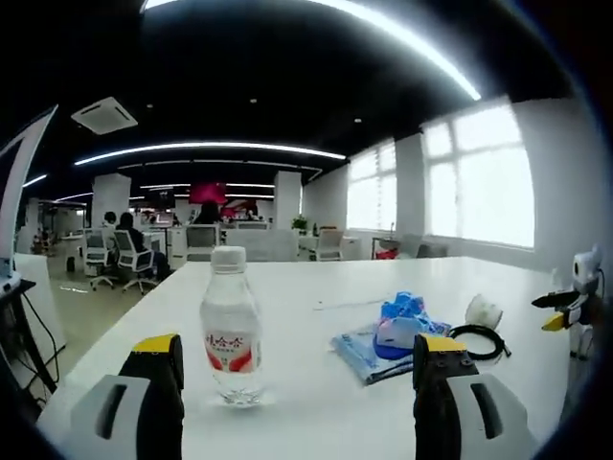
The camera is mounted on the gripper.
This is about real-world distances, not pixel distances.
1. So how far is the spot at (445, 104) from the spot at (324, 250)?
Going straight from the spot at (445, 104) to the spot at (324, 250) covers 3.09m.
2. Locate the bottle and estimate the distance from the camera (m).
(231, 326), 0.15m
